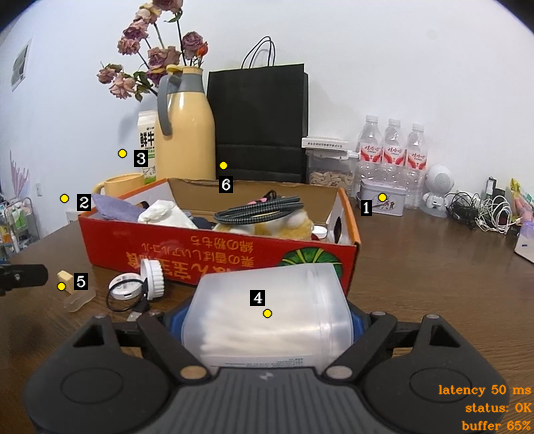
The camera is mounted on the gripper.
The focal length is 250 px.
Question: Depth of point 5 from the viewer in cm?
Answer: Roughly 22.9 cm.

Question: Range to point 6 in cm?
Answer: Roughly 59.8 cm.

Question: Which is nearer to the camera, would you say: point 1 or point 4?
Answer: Point 4.

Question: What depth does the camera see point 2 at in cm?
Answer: Roughly 99.0 cm.

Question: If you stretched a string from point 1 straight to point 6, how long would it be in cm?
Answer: Roughly 38.9 cm.

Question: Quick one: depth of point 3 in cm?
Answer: Roughly 79.3 cm.

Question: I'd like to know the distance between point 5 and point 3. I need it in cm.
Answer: Roughly 74.8 cm.

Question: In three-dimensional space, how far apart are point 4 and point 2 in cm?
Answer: Roughly 143.7 cm.

